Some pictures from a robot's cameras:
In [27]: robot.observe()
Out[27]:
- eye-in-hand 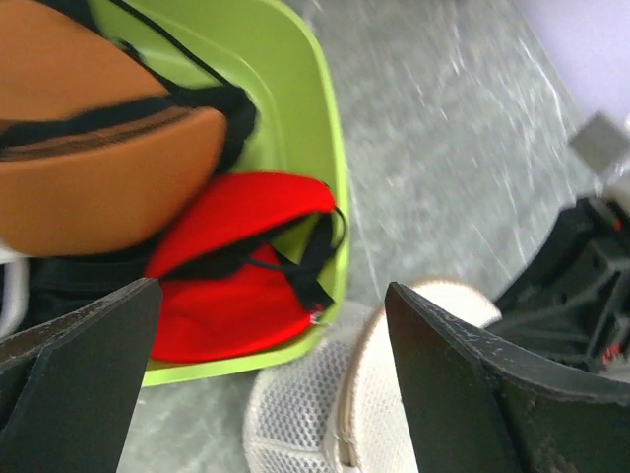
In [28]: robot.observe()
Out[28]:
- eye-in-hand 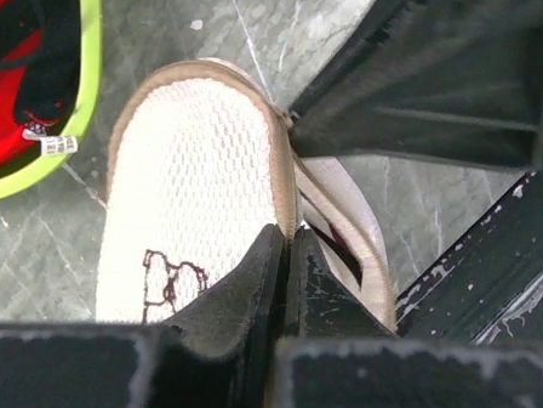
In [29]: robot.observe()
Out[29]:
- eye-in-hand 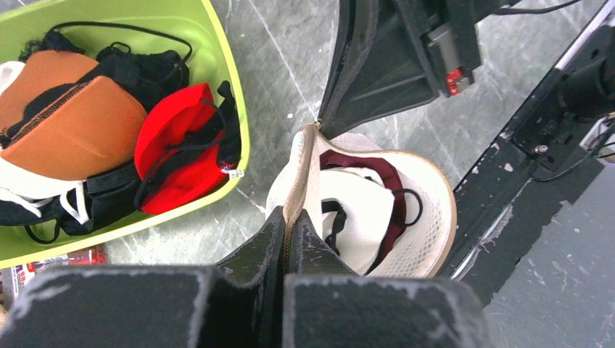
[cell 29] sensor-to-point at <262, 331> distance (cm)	5.9
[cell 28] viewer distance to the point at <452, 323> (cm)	36.3
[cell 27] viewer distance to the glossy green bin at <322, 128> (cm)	33.2
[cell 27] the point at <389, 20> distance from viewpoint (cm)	49.8
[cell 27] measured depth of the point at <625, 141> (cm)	22.3
